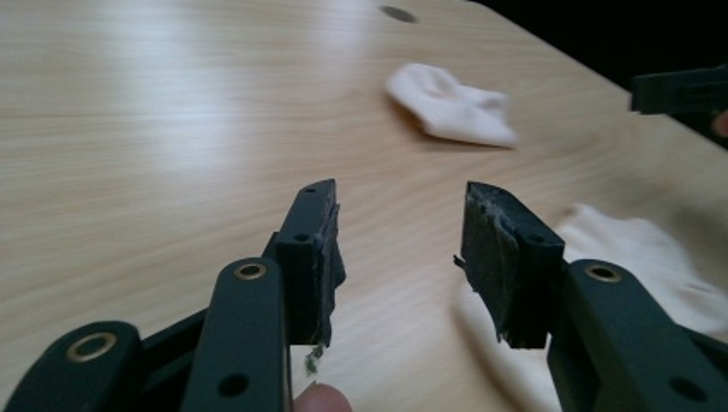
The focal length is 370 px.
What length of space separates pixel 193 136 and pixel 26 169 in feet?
0.225

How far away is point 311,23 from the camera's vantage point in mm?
355

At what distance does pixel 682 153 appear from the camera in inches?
15.42

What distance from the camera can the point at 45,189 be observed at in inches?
5.84

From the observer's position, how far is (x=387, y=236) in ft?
0.605

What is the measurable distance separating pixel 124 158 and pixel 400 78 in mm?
190

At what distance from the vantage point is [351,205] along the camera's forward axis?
19.2 centimetres

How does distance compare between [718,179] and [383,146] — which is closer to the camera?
[383,146]

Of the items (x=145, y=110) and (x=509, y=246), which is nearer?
(x=509, y=246)

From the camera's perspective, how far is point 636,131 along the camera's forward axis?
1.310 feet

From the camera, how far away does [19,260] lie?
0.127 m

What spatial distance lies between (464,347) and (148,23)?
0.975 feet

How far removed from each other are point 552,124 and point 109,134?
346 mm

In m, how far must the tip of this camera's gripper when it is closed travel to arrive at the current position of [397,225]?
0.079

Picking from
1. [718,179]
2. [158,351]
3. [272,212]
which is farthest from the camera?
[718,179]

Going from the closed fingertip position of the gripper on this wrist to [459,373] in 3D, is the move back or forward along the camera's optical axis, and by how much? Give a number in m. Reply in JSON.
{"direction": "forward", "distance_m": 0.030}

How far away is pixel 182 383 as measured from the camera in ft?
0.211

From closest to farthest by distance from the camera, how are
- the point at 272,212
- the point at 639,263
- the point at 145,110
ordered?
the point at 272,212
the point at 145,110
the point at 639,263

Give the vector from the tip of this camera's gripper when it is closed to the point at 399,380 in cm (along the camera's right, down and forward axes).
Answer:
(0.3, 5.6, 2.1)

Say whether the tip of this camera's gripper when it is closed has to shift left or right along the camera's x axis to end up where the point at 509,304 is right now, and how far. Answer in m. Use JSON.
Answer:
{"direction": "right", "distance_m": 0.021}

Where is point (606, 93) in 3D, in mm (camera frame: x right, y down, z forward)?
(312, -145, 475)

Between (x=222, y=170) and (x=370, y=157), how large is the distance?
8.6 cm

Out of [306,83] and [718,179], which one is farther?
[718,179]

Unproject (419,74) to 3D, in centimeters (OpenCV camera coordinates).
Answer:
(4.3, -10.2, 28.7)

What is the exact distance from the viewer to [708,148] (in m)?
0.430

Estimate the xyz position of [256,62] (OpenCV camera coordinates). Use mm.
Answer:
(-78, -105, 271)
